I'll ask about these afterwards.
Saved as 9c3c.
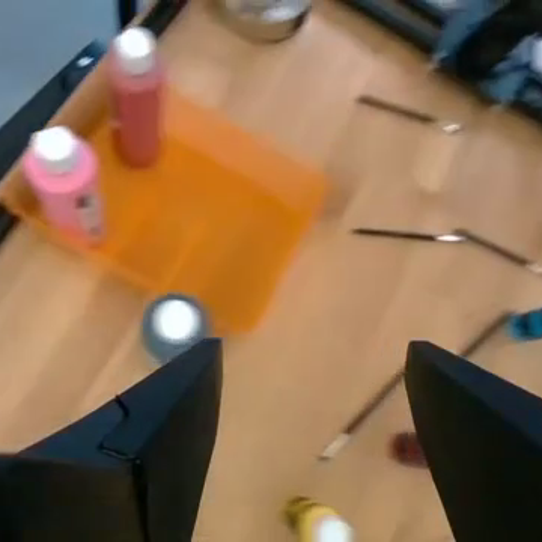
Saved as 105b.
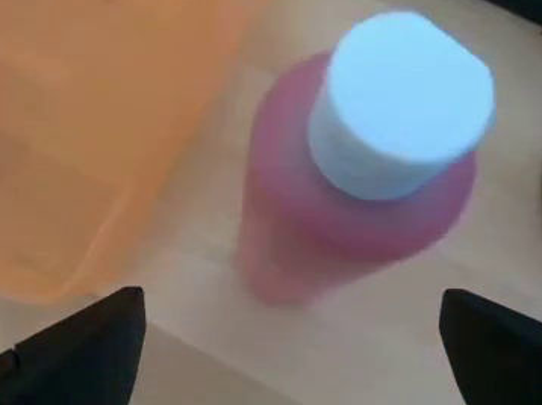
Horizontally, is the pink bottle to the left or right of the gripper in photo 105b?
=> right
